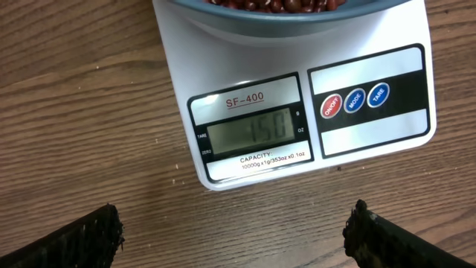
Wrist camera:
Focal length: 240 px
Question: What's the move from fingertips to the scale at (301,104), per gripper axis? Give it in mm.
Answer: Right 38mm / up 24mm / forward 68mm.

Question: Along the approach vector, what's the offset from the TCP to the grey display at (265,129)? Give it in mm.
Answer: 64mm.

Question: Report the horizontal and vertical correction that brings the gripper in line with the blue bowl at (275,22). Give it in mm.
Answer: Right 11mm / up 71mm.

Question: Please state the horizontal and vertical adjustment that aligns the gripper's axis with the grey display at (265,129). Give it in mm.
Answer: Right 17mm / up 9mm.

